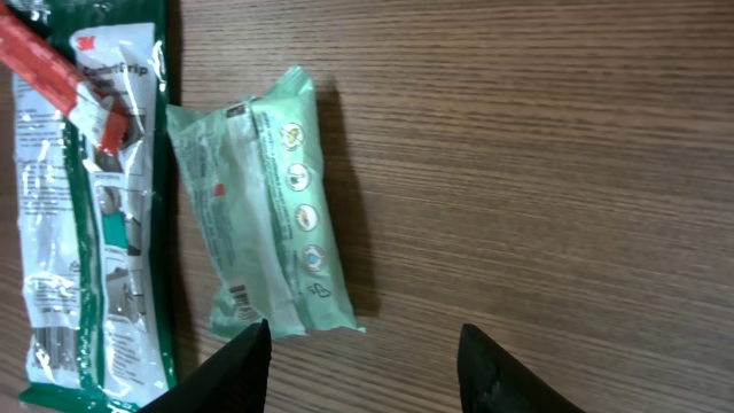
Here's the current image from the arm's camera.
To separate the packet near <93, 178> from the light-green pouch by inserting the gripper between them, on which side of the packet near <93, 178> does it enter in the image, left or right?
right

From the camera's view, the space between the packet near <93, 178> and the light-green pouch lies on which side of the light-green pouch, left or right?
left

